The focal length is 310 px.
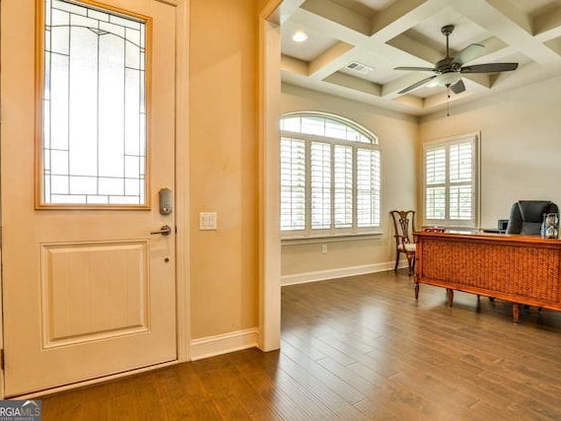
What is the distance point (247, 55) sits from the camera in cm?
244

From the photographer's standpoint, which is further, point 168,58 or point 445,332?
point 445,332

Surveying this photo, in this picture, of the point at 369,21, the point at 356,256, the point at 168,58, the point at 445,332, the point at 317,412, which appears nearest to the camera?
the point at 317,412

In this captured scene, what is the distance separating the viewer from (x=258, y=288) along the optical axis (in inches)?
96.5

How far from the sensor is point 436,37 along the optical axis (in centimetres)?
369

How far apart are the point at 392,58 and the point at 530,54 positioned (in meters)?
1.59

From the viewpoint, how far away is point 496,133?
477 centimetres

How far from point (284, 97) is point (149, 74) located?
8.84ft

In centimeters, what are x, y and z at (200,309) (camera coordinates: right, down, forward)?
(-57, 71, 226)

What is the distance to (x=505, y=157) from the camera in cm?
467

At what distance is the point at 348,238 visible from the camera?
16.6 feet

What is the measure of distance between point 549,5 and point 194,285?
4.22m

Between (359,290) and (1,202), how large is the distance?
3689mm

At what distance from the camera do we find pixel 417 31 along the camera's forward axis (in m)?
3.55

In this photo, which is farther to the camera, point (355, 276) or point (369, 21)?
point (355, 276)

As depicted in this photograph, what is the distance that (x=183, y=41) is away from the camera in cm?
217

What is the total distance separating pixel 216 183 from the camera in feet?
7.58

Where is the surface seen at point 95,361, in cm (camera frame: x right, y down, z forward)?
(-113, 93, 196)

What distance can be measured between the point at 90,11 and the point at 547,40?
4377 mm

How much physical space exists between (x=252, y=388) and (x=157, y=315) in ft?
2.59

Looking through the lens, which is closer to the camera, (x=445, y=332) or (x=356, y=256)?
(x=445, y=332)

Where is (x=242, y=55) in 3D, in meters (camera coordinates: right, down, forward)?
(-0.29, -1.19, 2.41)

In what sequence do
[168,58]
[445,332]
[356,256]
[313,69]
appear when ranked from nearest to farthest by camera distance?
[168,58] → [445,332] → [313,69] → [356,256]
